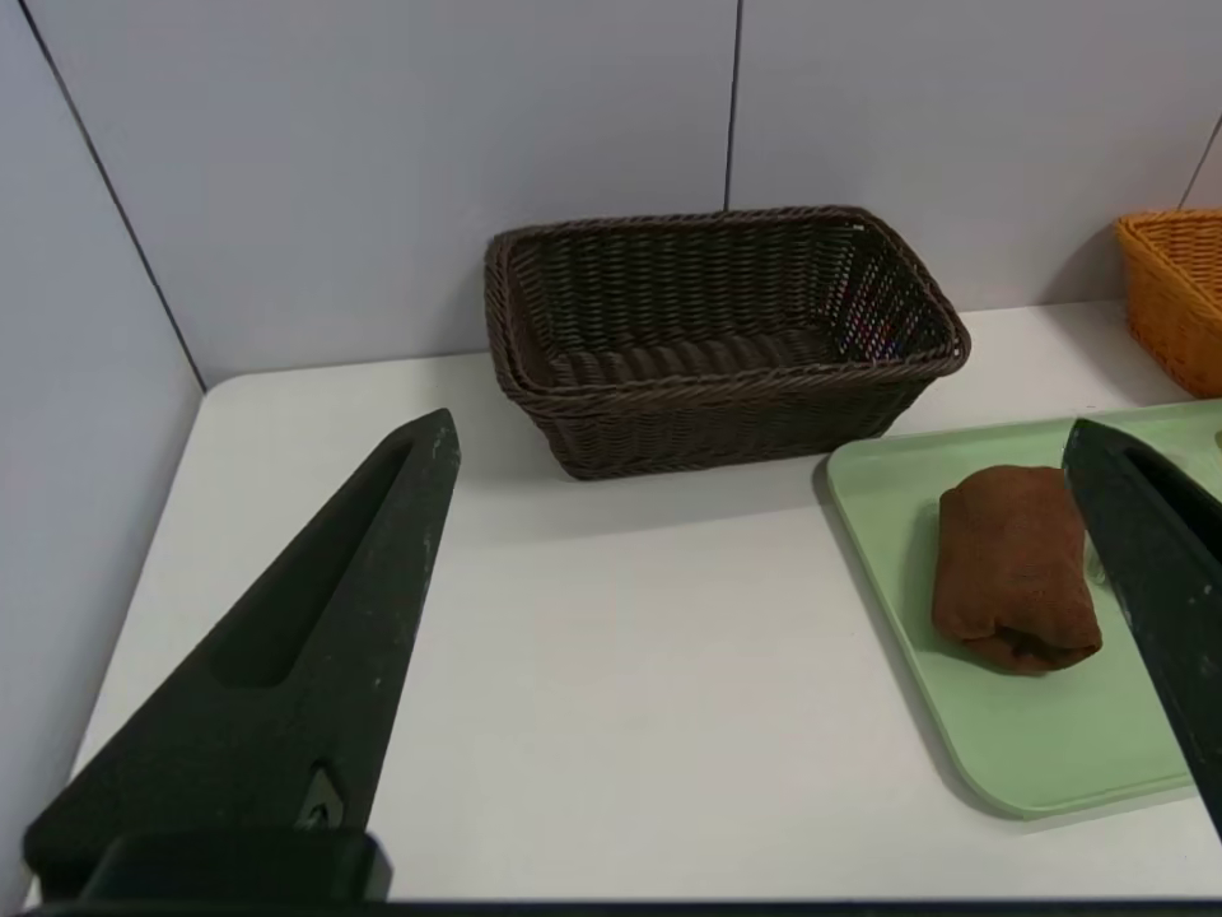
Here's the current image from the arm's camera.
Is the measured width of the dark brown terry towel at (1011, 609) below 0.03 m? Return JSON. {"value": false}
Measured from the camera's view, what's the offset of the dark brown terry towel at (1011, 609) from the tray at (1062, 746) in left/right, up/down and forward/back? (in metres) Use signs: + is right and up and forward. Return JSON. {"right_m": -0.025, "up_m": 0.070, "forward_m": 0.005}
